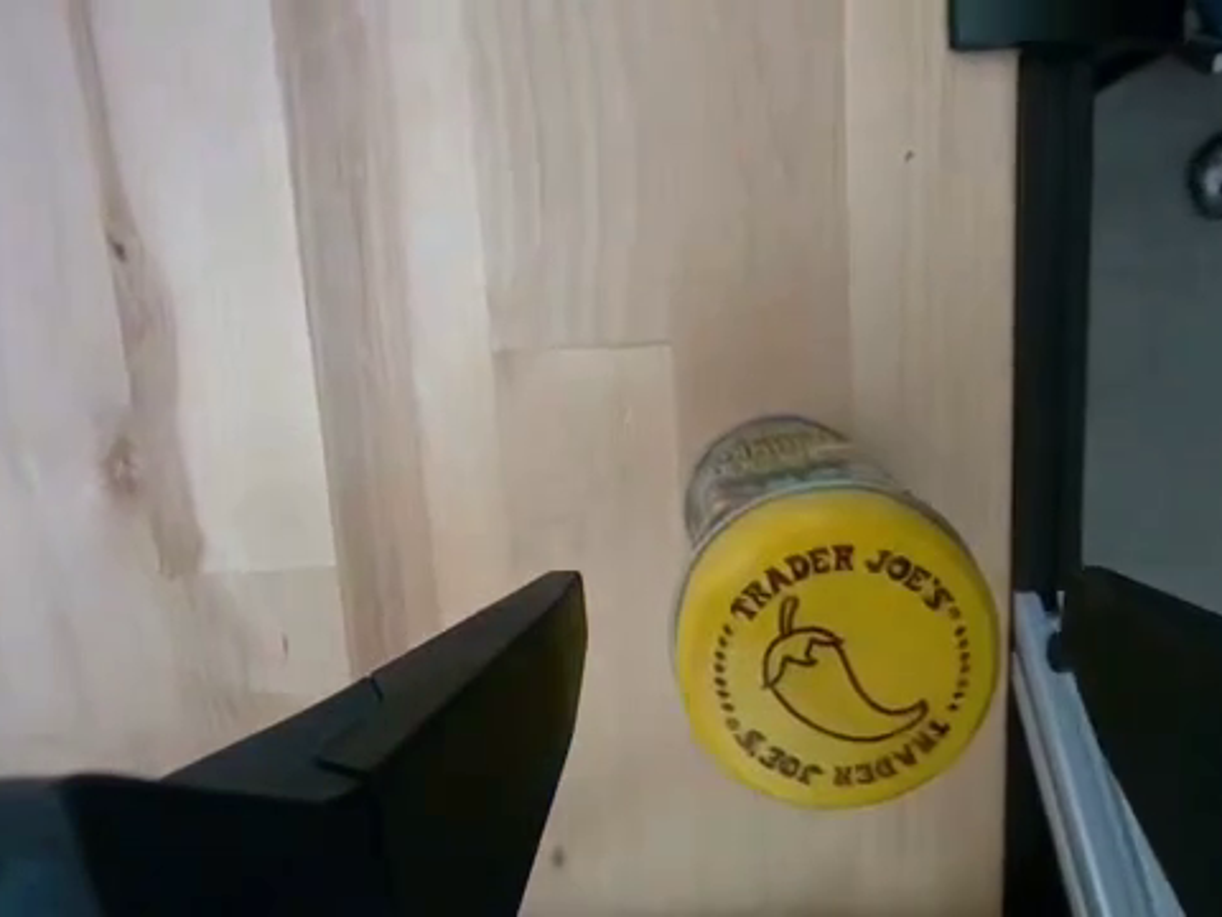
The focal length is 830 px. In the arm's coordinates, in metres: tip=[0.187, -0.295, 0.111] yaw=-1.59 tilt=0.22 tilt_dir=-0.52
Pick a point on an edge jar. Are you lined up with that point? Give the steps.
Edge jar: pixel (833, 673)
Spot straight below the gripper: (805, 597)
Error right in the image ≈ 0.004 m
Error up in the image ≈ -0.012 m
Image right, in the arm's axes = (cos(yaw), sin(yaw)) = (cos(-1.59), sin(-1.59)) = (-0.019, -1.000)
Image up, in the arm's axes = (-sin(yaw), cos(yaw)) = (1.000, -0.019)
Move = error right × image right + error up × image up = 0.004 × (-0.019, -1.000) + (-0.012) × (1.000, -0.019) = (-0.012, -0.004) m
New position = tip + move = (0.187, -0.295) + (-0.012, -0.004) = (0.175, -0.299) m
Length of the move = √((-0.012)² + (-0.004)²) = 0.013 m
Lined up (within 0.02 m)? 0.013 < 0.02, so yes
